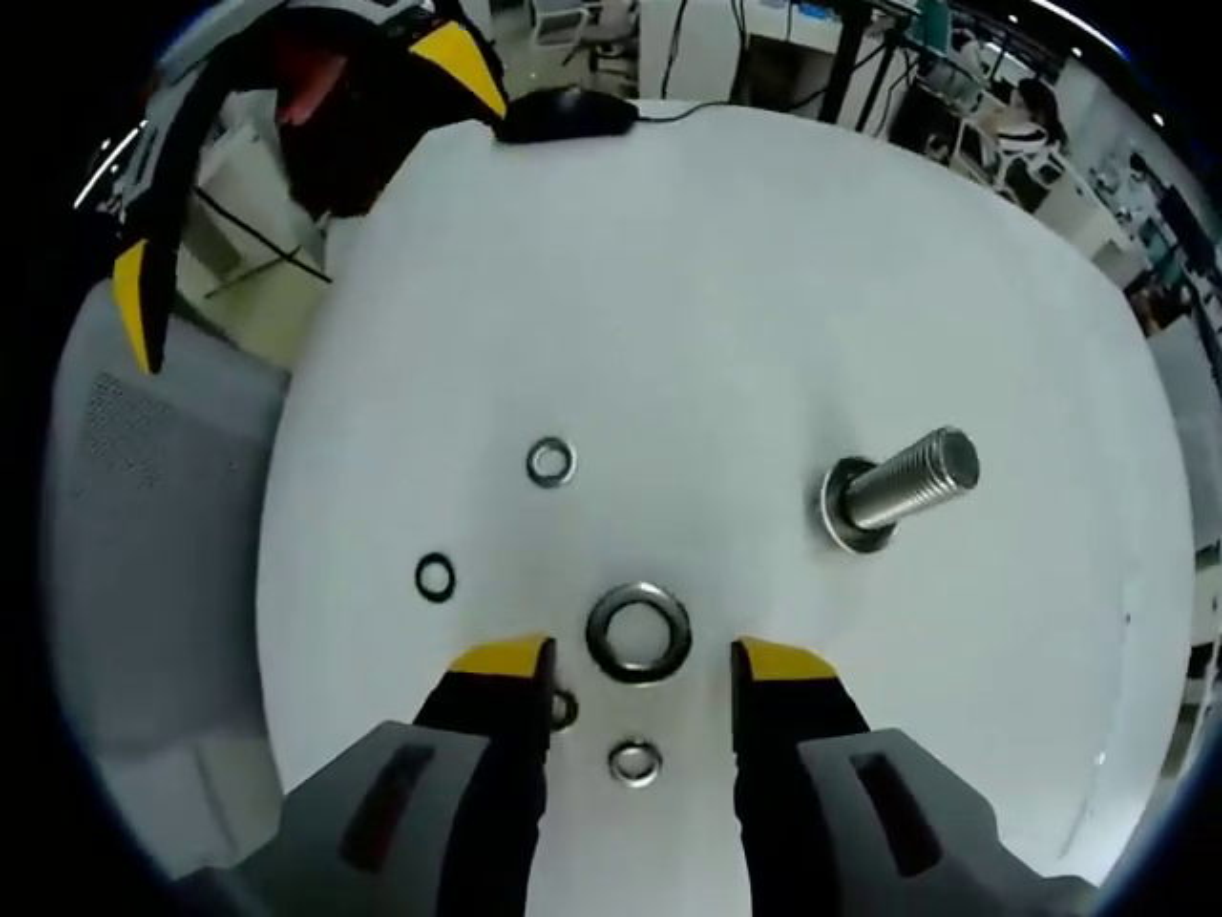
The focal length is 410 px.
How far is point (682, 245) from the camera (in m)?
0.182
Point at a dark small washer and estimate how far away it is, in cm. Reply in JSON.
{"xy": [434, 558], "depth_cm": 13.7}
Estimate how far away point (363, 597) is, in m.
0.133
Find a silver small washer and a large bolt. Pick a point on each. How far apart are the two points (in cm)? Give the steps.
Silver small washer: pixel (548, 447), depth: about 15.0 cm
Large bolt: pixel (867, 497), depth: about 11.1 cm
Gap in the image plane: about 10.6 cm
Depth gap = 15.0 - 11.1 = 3.9 cm
Total distance = sqrt(gap in the image plane^2 + depth gap^2) = sqrt(10.6^2 + 3.9^2) = 11.3 cm
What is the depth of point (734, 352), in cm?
16.1
